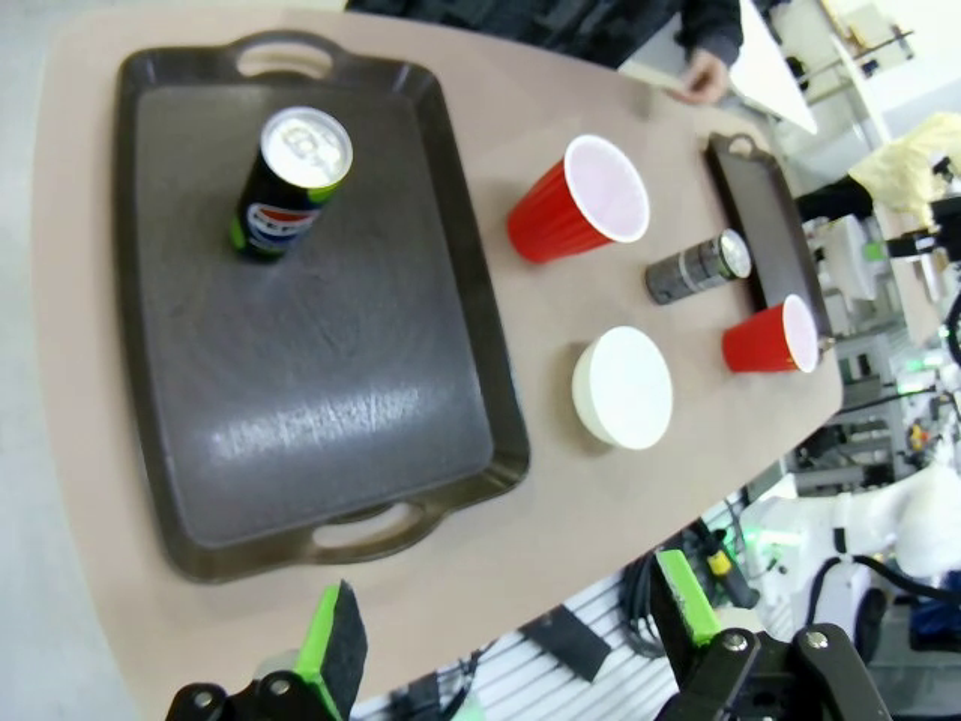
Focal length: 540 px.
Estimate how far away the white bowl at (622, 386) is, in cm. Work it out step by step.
Real span: about 11.8 cm
Edges: (622, 326), (622, 446)
Apparent span = 446 - 326 = 120 px
Depth = focal length * real span / apparent span = 540 * 11.8 / 120 = 53.1 cm
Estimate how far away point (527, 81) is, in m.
0.59
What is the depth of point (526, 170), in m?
0.55
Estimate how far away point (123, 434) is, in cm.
29.8
